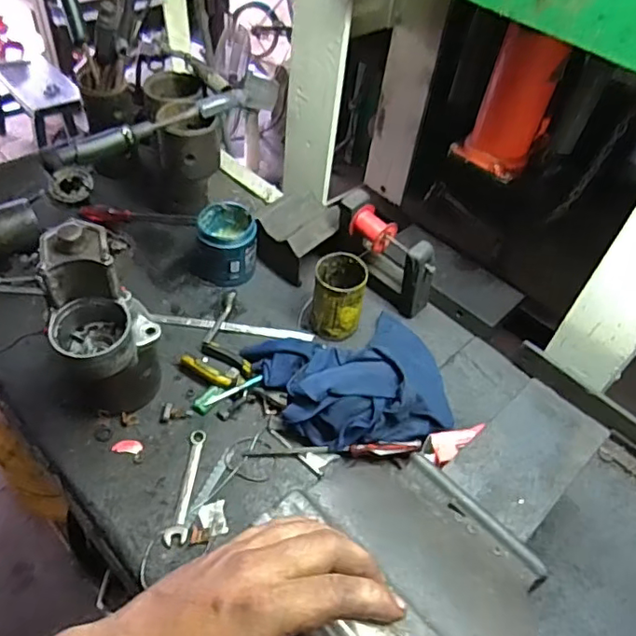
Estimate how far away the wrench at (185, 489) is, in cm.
69.5
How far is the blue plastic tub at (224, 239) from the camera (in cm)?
90.6
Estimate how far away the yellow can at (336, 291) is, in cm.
85.0
